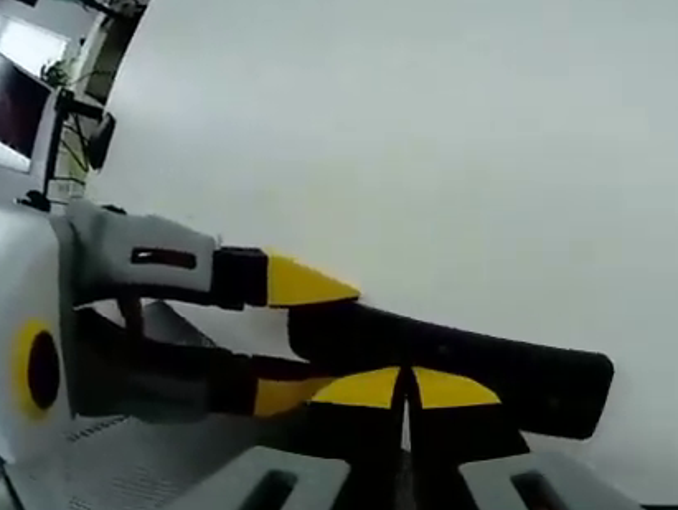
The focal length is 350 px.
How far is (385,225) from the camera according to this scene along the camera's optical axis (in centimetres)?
16.5

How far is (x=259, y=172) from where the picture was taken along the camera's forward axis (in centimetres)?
22.2

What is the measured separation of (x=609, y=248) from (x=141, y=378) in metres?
0.198

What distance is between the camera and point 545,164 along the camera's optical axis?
121 mm

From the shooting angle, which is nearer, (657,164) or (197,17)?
(657,164)

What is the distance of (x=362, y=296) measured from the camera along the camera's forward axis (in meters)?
0.172

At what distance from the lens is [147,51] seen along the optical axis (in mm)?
444

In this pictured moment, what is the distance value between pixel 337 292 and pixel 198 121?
22.4 centimetres

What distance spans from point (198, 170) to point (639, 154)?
29.8 centimetres

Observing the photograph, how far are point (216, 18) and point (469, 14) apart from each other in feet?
0.954

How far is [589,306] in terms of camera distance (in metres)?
0.110

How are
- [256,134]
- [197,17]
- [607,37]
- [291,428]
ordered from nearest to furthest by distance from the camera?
[291,428] → [607,37] → [256,134] → [197,17]

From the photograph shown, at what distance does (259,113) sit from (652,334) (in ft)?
0.856

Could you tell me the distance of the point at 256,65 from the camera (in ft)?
0.783

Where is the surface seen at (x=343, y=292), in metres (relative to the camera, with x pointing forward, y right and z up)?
(0.160, 0.002, -0.017)

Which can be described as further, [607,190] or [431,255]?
[431,255]

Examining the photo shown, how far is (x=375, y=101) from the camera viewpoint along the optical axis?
0.171m

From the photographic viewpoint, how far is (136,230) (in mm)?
120

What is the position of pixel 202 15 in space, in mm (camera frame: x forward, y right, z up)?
(328, -184, 277)

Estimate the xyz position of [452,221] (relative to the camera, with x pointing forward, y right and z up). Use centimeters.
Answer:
(14.5, 4.9, 1.4)

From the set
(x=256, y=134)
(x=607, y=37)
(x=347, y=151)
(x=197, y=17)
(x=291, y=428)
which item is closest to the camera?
(x=291, y=428)

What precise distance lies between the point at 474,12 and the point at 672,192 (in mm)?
132
